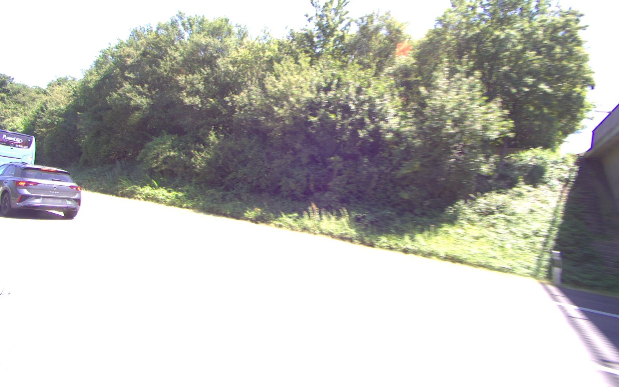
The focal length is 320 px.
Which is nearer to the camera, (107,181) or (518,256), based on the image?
(518,256)

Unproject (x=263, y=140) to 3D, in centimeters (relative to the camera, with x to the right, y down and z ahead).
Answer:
(-338, -428, 2291)

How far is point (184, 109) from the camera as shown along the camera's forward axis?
28.7 meters

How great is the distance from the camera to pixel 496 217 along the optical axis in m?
15.5

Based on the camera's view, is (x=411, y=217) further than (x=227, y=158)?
No

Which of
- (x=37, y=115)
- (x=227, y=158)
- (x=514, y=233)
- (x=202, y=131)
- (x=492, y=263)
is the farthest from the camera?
(x=37, y=115)

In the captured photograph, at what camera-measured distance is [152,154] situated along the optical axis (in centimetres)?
2656

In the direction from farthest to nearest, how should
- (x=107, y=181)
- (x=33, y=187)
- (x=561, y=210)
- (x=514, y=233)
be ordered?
(x=107, y=181) → (x=561, y=210) → (x=514, y=233) → (x=33, y=187)

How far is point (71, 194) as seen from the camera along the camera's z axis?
8843 mm

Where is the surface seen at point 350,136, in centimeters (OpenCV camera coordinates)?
(229, -366, 1838)

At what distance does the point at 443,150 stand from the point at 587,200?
8.32 metres

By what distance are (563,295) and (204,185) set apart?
69.9 feet

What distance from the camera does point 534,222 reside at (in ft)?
48.5

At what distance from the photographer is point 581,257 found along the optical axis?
12.5 m

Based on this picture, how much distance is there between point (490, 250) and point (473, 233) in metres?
1.63

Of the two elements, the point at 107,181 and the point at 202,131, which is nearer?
the point at 202,131

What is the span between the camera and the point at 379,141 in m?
19.3

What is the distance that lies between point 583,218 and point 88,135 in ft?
143

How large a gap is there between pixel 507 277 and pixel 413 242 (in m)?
4.73

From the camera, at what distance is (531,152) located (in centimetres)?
2137

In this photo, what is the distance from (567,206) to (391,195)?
8.81 metres

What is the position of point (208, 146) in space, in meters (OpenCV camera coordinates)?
(-8.26, -4.31, 25.65)

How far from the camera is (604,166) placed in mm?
19603
